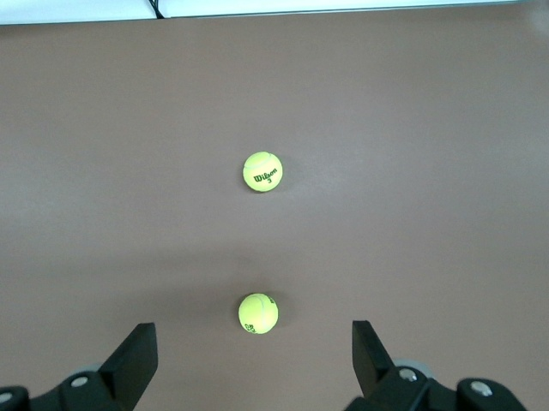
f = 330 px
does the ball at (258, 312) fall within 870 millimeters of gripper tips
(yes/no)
Yes
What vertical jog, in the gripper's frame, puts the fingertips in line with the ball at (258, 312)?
Down by 160 millimeters
